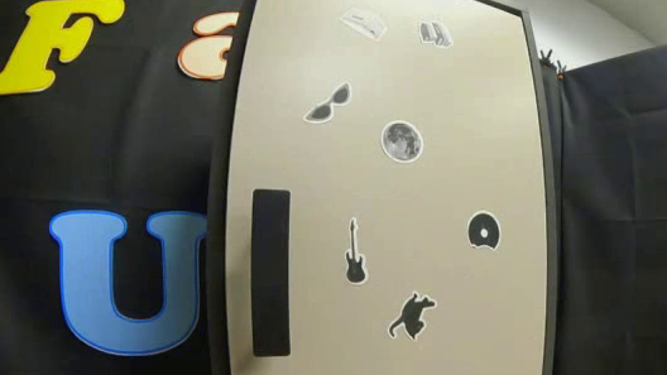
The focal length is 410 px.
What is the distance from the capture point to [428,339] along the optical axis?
1.190ft

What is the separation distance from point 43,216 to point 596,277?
4.744 feet

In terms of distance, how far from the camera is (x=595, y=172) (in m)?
1.112

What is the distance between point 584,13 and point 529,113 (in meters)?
2.021

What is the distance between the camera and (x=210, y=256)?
34.8cm

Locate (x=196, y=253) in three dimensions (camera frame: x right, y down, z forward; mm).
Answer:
(-279, 140, 774)

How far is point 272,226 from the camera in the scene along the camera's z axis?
35.8cm

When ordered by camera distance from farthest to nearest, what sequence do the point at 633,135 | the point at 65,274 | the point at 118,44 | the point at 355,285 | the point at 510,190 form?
the point at 633,135, the point at 118,44, the point at 65,274, the point at 510,190, the point at 355,285

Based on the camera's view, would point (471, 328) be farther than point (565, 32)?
No

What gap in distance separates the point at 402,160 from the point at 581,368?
1.091 meters

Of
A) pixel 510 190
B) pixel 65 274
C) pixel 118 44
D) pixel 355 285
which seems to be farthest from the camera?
pixel 118 44

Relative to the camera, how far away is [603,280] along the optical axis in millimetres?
986

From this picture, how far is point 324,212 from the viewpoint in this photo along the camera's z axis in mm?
371

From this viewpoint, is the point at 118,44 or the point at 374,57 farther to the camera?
the point at 118,44

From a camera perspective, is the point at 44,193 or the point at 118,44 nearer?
the point at 44,193

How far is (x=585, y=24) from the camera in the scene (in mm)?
1738

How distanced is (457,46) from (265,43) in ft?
0.751

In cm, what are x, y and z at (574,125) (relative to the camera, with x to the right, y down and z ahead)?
(82.7, -28.3, 123.3)

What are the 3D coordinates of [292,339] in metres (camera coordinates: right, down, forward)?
(-0.040, 0.152, 0.337)

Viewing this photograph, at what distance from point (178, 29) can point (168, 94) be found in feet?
0.679

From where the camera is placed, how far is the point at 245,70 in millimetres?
392

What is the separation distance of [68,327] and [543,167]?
85.9 cm

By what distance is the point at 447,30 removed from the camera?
1.520 ft
